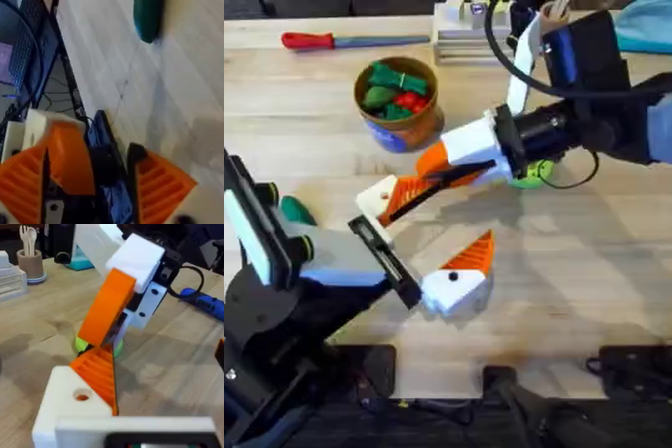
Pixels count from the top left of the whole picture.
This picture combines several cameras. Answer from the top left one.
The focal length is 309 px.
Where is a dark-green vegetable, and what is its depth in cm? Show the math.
Pixel: (149, 11)
Edges: (133, 16), (162, 17)
Apparent size = sqrt((162 - 133)^2 + (17 - 16)^2) = 29 px
Actual size ≈ 3.4 cm
Distance from the camera = focal length * actual size / apparent size = 309 * 3.4 / 29 = 36.2 cm
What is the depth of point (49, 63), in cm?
97.6
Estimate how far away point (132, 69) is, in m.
0.439
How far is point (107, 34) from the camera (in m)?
0.520
